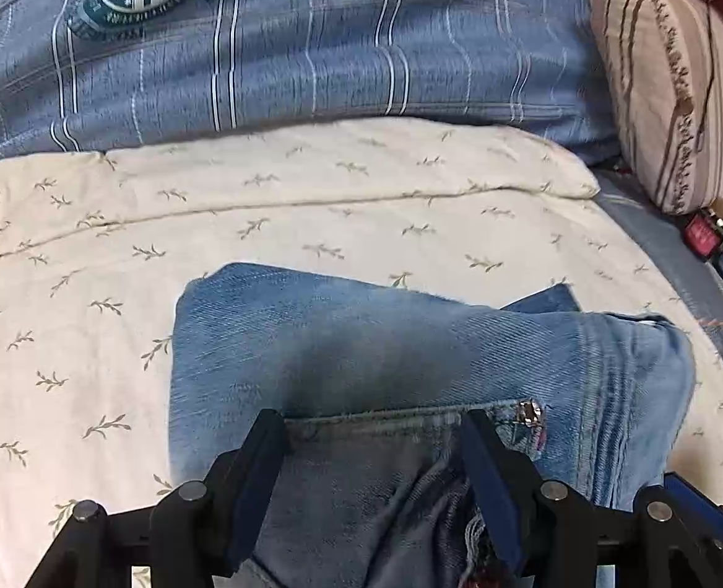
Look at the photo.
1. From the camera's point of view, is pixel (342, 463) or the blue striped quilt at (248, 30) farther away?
The blue striped quilt at (248, 30), by depth.
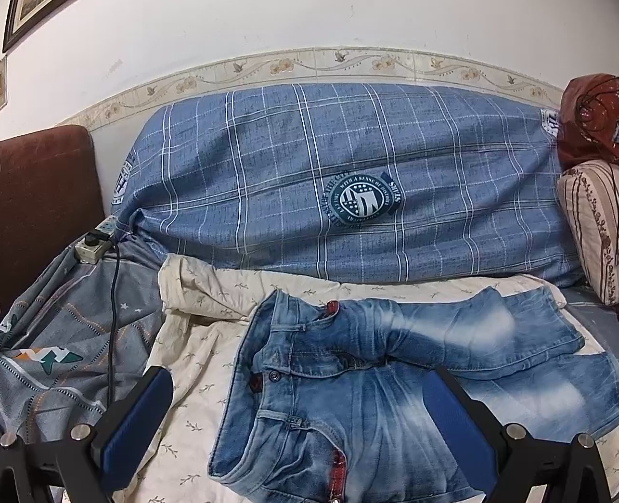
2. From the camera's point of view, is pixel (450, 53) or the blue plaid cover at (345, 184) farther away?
Pixel (450, 53), by depth.
